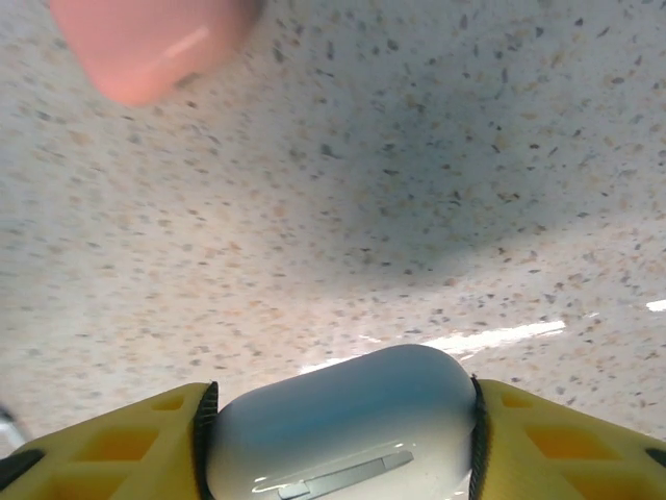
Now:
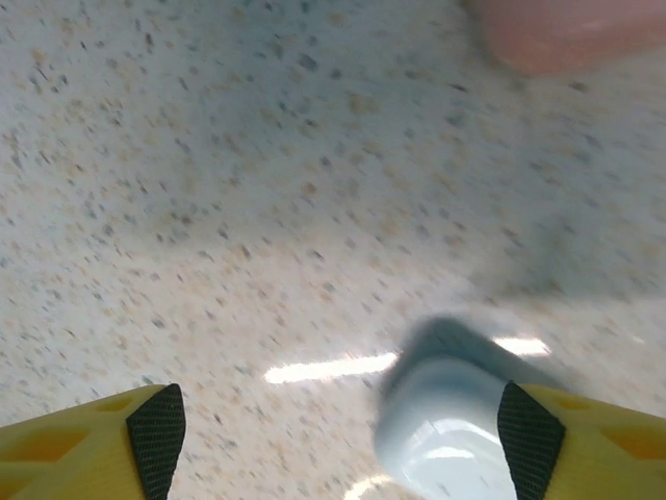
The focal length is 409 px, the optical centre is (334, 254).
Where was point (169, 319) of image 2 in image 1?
[30, 304]
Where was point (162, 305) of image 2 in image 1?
[24, 295]
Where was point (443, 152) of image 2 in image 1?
[135, 162]
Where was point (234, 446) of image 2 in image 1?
[99, 395]
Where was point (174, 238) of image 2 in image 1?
[14, 246]
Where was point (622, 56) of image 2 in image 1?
[206, 80]
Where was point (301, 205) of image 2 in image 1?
[73, 212]
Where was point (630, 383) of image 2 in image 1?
[311, 314]
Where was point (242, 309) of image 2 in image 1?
[68, 291]
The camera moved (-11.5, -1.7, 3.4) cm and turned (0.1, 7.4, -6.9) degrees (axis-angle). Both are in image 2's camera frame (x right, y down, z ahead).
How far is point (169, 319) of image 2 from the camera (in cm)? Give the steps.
Same point in image 1: (30, 304)
Lens distortion: small
Corrected for the turn = (30, 304) rotated by (-0.1, -7.4, 6.9) degrees = (-66, 266)
Shift in x = -66 - 169 = -235 px
Pixels from centre = -66 - 334 = -400 px
Depth = (focal length * move right - pixels from centre * move ahead) / shift = (409 * (-11.5) - (-400) * 3.4) / (-235) = (-4703.5 - (-1360)) / (-235) = -3343.5 / (-235) = 14.2 cm
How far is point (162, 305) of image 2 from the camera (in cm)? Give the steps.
Same point in image 1: (24, 295)
Lens distortion: small
Corrected for the turn = (24, 295) rotated by (-0.1, -7.4, 6.9) degrees = (-72, 255)
Shift in x = -72 - 162 = -234 px
Pixels from centre = -72 - 334 = -406 px
Depth = (focal length * move right - pixels from centre * move ahead) / shift = (409 * (-11.5) - (-406) * 3.4) / (-234) = (-4703.5 - (-1380.4)) / (-234) = -3323.1 / (-234) = 14.2 cm
